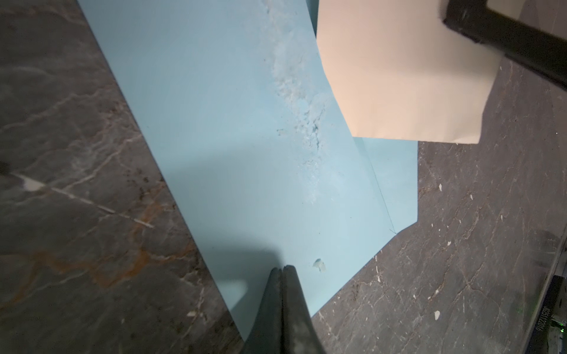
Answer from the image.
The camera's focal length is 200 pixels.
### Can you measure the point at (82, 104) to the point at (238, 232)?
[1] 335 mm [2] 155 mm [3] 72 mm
3

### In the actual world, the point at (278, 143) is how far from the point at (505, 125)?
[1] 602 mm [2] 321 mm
2

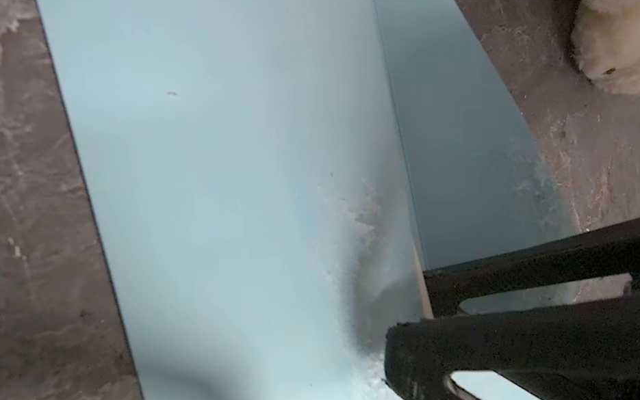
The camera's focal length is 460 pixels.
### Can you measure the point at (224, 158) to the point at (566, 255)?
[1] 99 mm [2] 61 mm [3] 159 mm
1

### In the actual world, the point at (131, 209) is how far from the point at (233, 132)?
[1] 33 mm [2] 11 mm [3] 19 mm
1

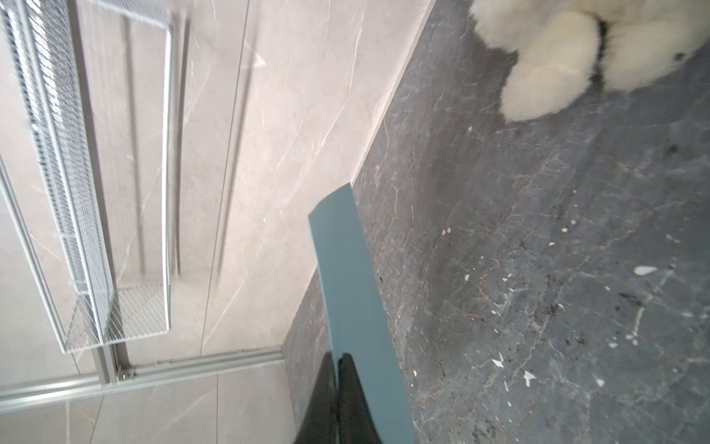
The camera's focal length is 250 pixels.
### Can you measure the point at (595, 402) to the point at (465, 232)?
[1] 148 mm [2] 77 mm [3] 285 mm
1

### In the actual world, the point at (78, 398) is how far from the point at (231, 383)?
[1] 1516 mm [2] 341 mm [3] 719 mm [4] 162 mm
2

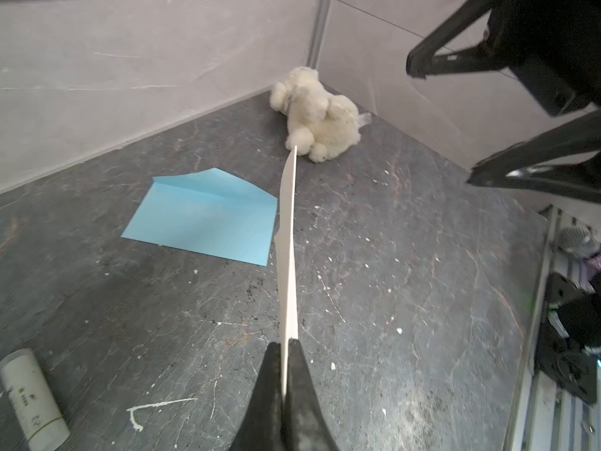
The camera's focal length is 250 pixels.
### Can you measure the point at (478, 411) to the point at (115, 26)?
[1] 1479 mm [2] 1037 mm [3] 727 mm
3

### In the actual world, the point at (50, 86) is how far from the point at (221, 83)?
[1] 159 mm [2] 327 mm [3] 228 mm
2

